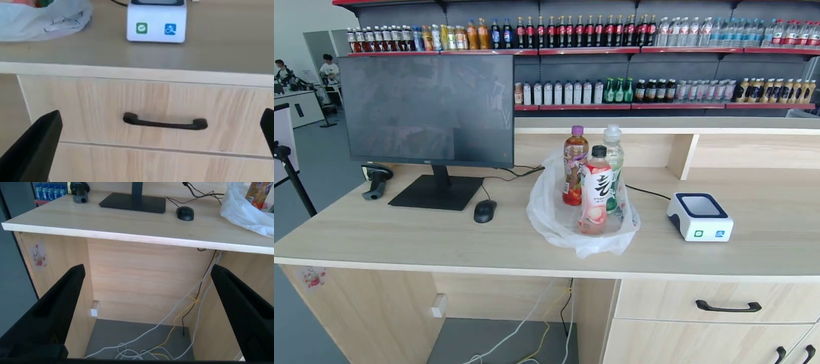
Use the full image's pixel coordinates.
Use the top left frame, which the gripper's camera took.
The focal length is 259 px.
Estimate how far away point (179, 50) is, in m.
0.40
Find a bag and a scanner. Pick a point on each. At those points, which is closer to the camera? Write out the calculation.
Bag: pixel (11, 18), depth: about 34.1 cm
Scanner: pixel (157, 23), depth: about 40.1 cm
Compare the depths: 34.1 < 40.1
Closer: bag
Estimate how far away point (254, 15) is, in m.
0.57
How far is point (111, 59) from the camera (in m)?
0.37
